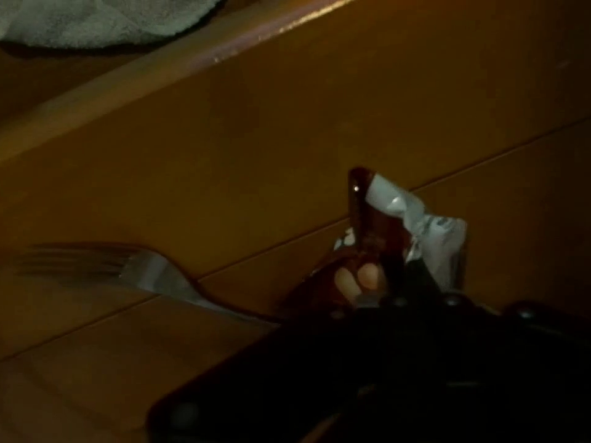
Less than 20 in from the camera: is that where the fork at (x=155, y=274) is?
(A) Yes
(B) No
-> A
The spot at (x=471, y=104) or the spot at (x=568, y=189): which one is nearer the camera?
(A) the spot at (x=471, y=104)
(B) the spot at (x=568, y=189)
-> A
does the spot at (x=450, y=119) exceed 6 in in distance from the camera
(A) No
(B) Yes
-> B
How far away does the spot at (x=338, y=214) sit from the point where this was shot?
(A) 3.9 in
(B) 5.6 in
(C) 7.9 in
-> C
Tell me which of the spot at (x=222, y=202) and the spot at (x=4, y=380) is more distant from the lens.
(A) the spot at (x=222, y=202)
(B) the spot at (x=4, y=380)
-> B
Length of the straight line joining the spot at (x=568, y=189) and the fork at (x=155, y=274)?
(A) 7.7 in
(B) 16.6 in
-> A
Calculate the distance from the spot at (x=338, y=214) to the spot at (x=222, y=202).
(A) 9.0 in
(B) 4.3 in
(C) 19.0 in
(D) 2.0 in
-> D
